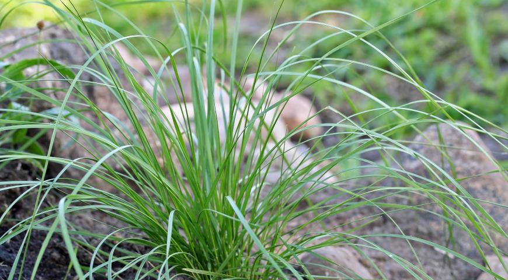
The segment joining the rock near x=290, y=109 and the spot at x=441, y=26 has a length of 0.4 m.
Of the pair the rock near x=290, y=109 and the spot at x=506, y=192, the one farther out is the rock near x=290, y=109.
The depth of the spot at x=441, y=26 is 1.4 m.
